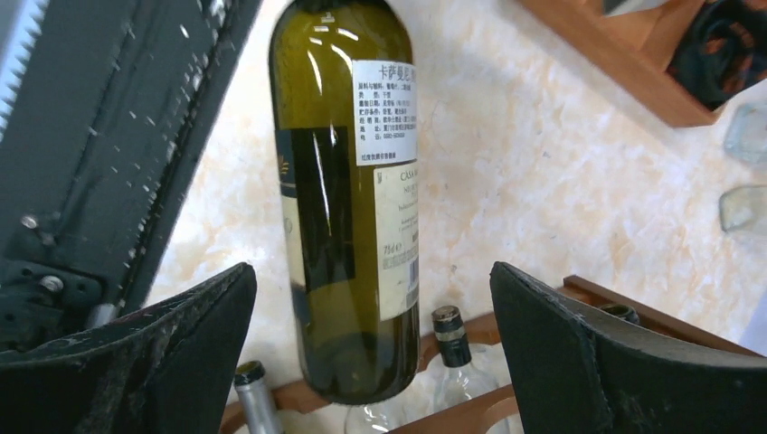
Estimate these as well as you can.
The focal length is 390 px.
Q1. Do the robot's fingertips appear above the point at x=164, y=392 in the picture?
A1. Yes

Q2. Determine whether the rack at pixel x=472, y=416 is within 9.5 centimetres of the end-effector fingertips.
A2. No

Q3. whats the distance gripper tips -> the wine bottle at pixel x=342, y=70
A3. approx 9 centimetres

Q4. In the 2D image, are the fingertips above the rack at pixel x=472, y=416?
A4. Yes

